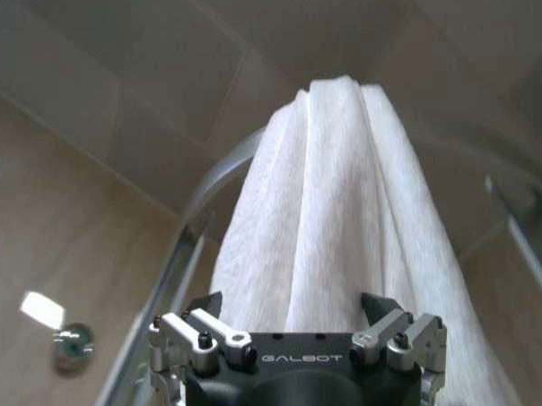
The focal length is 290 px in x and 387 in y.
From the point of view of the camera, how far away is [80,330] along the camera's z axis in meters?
0.79

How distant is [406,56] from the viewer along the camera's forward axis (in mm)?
768

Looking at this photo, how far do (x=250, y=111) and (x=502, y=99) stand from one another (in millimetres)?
706

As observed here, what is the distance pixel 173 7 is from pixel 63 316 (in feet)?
2.31

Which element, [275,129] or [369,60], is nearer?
[275,129]

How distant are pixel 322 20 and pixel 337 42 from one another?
60 mm

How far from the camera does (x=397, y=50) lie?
765 millimetres

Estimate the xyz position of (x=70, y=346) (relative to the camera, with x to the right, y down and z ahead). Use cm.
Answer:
(-52.6, 28.2, 77.2)

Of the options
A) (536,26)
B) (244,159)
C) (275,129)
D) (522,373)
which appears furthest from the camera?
(522,373)

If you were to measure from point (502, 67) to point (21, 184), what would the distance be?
140.1 centimetres

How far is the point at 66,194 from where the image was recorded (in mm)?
972

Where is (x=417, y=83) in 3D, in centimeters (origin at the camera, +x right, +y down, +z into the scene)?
(40.7, -24.8, 79.7)

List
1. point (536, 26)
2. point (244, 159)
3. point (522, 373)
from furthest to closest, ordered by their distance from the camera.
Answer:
1. point (522, 373)
2. point (536, 26)
3. point (244, 159)

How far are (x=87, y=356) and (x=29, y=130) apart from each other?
0.62 meters

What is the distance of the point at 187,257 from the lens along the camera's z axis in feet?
1.98

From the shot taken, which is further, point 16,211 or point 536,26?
point 16,211

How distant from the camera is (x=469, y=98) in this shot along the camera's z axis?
0.79 metres

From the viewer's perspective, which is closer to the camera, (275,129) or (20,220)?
(275,129)

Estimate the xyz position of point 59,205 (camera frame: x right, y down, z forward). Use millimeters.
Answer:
(-677, 6, 945)

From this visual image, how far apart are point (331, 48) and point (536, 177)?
50.3 centimetres

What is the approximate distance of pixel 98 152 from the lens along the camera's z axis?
105.8 centimetres

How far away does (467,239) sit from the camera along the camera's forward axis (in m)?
1.03

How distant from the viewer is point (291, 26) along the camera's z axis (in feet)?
2.52
